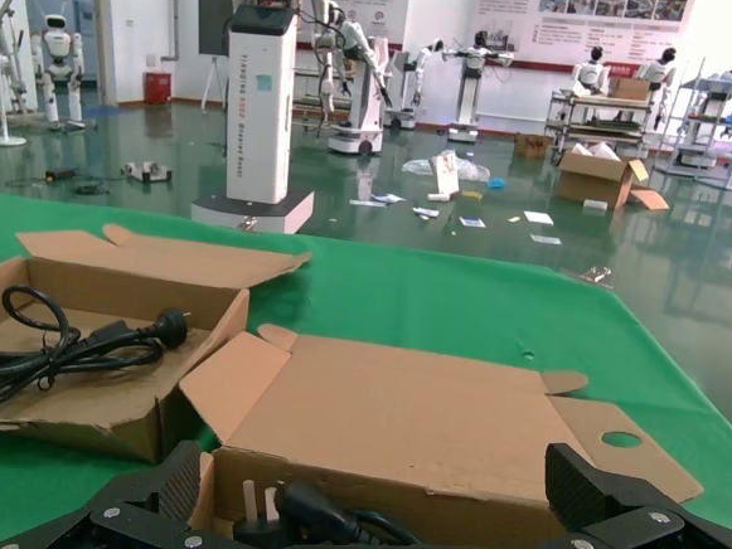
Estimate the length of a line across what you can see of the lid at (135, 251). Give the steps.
Physical size ≈ 31.1 cm
Edge pixels: (18, 234), (285, 273)
Size in pixels = √((285 − 18)² + (273 − 234)²) = 270 px
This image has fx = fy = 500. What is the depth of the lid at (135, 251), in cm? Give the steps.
Depth = focal length × physical size ÷ size in pixels = 500 × 31.1 ÷ 270 = 57.6 cm
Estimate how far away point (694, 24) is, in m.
5.726
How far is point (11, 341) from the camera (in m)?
0.457
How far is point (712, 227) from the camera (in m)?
3.971
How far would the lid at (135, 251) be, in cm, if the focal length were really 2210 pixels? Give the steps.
Depth = focal length × physical size ÷ size in pixels = 2210 × 31.1 ÷ 270 = 254.6 cm
